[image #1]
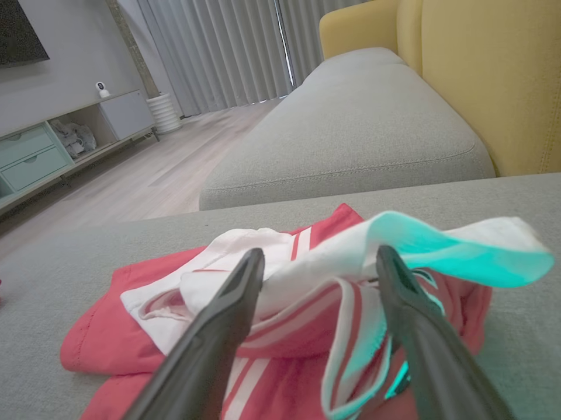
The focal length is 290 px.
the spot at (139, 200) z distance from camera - 1.695 meters
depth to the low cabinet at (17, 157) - 1.951 meters
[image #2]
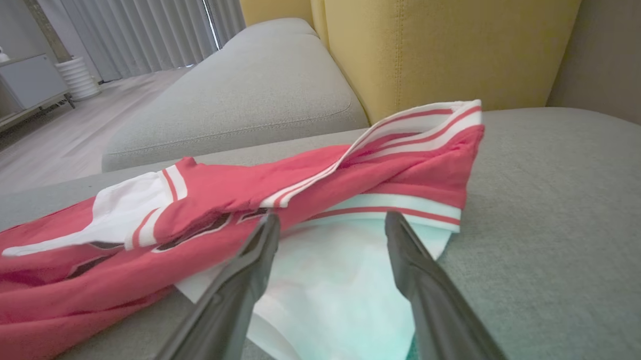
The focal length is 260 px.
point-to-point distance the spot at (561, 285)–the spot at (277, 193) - 0.164 meters
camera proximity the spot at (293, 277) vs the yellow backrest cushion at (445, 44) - The spot at (293, 277)
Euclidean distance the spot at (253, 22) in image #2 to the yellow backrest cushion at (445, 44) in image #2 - 2.501 meters
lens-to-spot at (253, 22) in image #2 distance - 2.442 meters
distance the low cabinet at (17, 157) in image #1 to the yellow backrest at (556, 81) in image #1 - 2.556 meters
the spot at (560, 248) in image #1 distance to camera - 0.163 meters
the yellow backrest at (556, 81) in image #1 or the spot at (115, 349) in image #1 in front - The spot at (115, 349) in image #1
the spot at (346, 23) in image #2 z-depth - 0.713 meters
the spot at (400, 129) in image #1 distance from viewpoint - 0.515 meters
